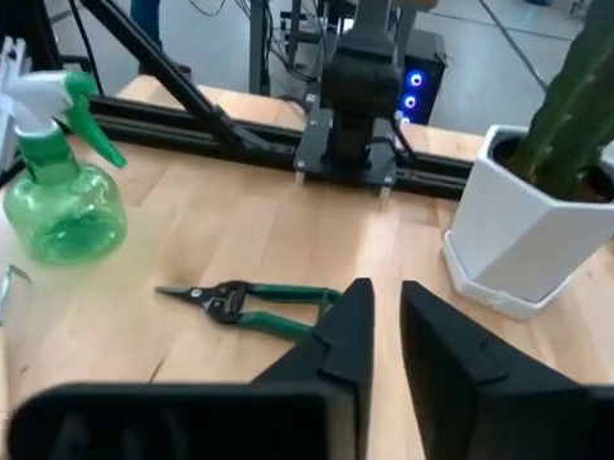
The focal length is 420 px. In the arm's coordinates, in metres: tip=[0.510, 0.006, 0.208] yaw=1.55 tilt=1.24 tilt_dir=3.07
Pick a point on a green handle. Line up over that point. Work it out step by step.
Green handle: pixel (264, 321)
Where the gripper would land: below the image
Offset right in the image ~ -0.053 m
Offset up in the image ~ 0.141 m
Image right, in the arm's axes = (cos(yaw), sin(yaw)) = (cos(1.55), sin(1.55)) = (0.021, 1.000)
Image up, in the arm's axes = (-sin(yaw), cos(yaw)) = (-1.000, 0.021)
Move = offset right * image right + offset up * image up = -0.053 * (0.021, 1.000) + 0.141 * (-1.000, 0.021) = (-0.142, -0.050) m
Target = tip + move = (0.510, 0.006) + (-0.142, -0.050) = (0.368, -0.044) m
Length of the move = sqrt((-0.142)**2 + (-0.050)**2) = 0.151 m
Already lined up (within 0.02 m)? 0.151 >= 0.02, so no
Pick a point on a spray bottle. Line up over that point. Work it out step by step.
Spray bottle: pixel (64, 211)
Where the gripper would land: below the image
Offset right in the image ~ -0.232 m
Offset up in the image ~ 0.204 m
Image right, in the arm's axes = (cos(yaw), sin(yaw)) = (cos(1.55), sin(1.55)) = (0.021, 1.000)
Image up, in the arm's axes = (-sin(yaw), cos(yaw)) = (-1.000, 0.021)
Move = offset right * image right + offset up * image up = -0.232 * (0.021, 1.000) + 0.204 * (-1.000, 0.021) = (-0.209, -0.228) m
Target = tip + move = (0.510, 0.006) + (-0.209, -0.228) = (0.301, -0.222) m
Length of the move = sqrt((-0.209)**2 + (-0.228)**2) = 0.309 m
Already lined up (within 0.02 m)? 0.309 >= 0.02, so no
